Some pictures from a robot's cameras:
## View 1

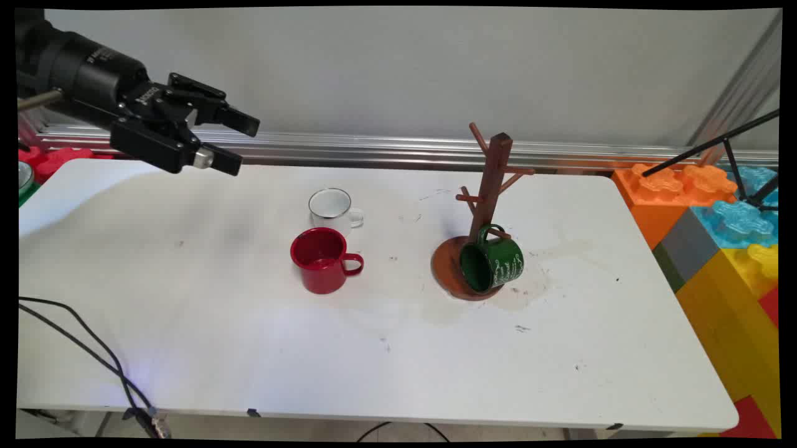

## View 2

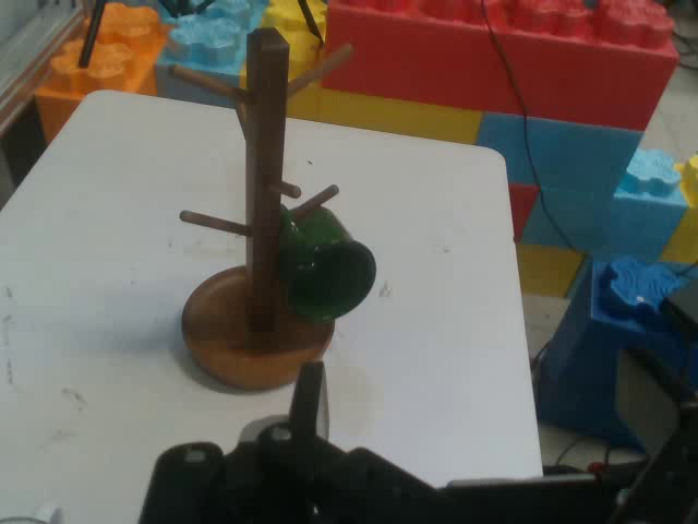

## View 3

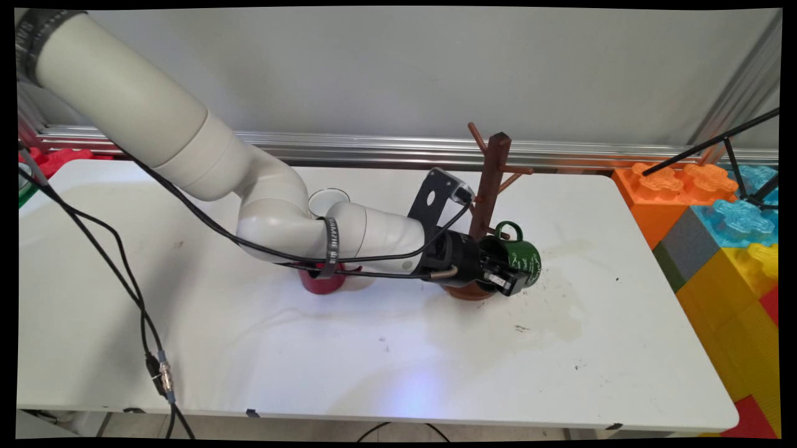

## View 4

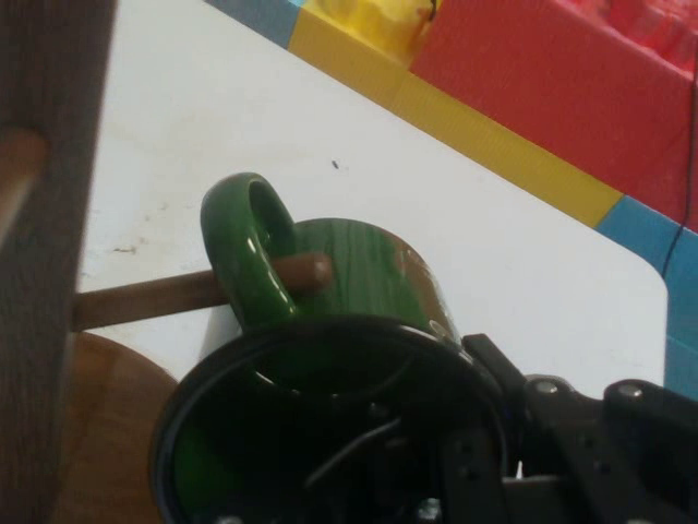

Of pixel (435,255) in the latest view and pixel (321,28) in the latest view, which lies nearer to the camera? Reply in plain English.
For pixel (435,255) in the latest view versus pixel (321,28) in the latest view, closer to the camera is pixel (435,255) in the latest view.

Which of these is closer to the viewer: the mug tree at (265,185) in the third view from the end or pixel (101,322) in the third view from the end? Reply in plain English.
Between the mug tree at (265,185) in the third view from the end and pixel (101,322) in the third view from the end, the one more in the foreground is the mug tree at (265,185) in the third view from the end.

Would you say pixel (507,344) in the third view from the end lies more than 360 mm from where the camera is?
yes

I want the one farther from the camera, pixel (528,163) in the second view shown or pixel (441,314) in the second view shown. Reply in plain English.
From the camera's viewpoint, the farther of pixel (528,163) in the second view shown and pixel (441,314) in the second view shown is pixel (528,163) in the second view shown.

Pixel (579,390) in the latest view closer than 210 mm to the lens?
no

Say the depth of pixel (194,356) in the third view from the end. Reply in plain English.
The camera is separated from pixel (194,356) in the third view from the end by 619 mm.

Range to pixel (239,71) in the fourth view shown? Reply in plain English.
In camera coordinates, pixel (239,71) in the fourth view shown has a depth of 495 mm.

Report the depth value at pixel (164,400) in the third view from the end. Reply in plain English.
The distance from the camera to pixel (164,400) in the third view from the end is 599 mm.

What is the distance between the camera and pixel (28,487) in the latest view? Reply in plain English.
The distance between the lens and pixel (28,487) in the latest view is 210 mm.

